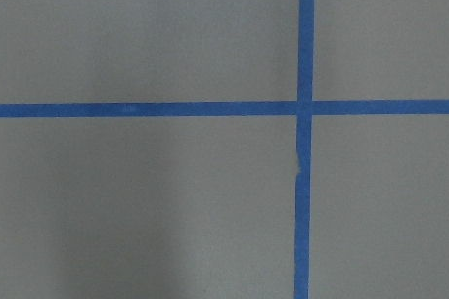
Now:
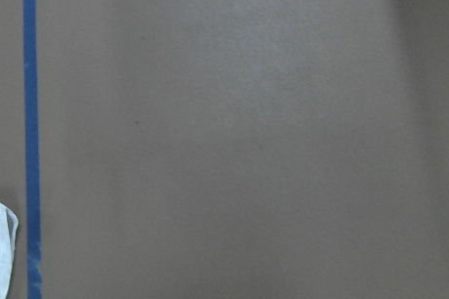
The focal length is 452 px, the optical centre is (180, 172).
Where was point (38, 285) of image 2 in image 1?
out of view
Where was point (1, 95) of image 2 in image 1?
out of view
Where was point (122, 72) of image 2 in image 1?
out of view
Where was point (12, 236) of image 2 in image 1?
out of view
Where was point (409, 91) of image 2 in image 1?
out of view
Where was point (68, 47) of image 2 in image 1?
out of view
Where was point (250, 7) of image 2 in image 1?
out of view
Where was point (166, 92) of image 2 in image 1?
out of view
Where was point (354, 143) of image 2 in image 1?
out of view
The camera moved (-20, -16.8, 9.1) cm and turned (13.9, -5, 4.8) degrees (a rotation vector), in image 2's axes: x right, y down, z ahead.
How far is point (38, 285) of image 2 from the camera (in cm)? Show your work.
Same point in image 1: out of view, so can't triangulate
Estimated depth ~ 29.8 cm
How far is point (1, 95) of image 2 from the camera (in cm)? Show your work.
Same point in image 1: out of view, so can't triangulate
Estimated depth ~ 32.6 cm
